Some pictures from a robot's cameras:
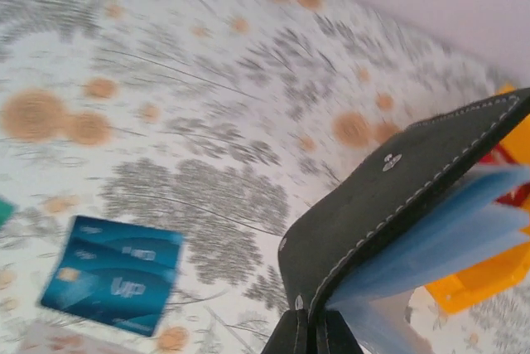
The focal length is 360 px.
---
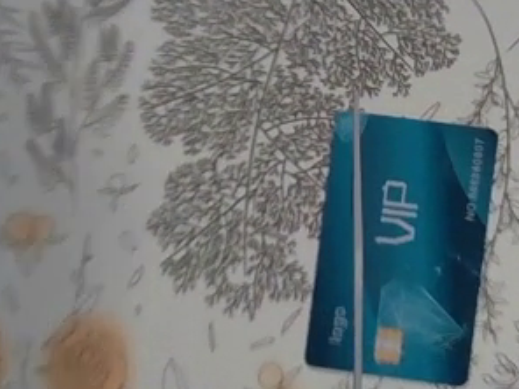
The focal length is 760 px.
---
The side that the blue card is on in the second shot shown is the right.
